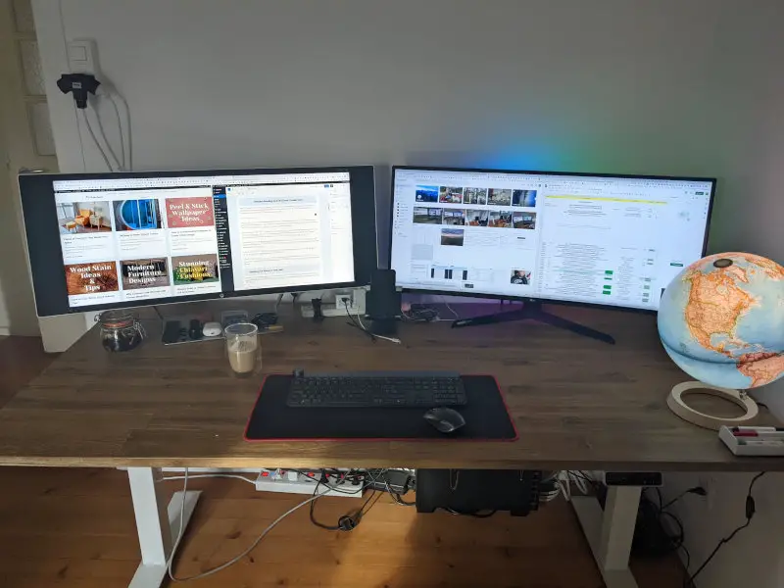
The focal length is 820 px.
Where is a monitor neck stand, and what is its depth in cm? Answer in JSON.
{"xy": [534, 316], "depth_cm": 226.4}
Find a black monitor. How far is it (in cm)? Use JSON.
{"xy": [195, 233], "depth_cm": 210.6}
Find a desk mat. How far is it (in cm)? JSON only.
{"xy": [376, 418], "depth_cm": 178.0}
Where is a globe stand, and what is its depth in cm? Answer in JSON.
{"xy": [710, 418], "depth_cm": 175.4}
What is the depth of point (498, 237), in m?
2.18
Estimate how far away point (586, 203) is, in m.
2.10
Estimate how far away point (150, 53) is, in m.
2.21
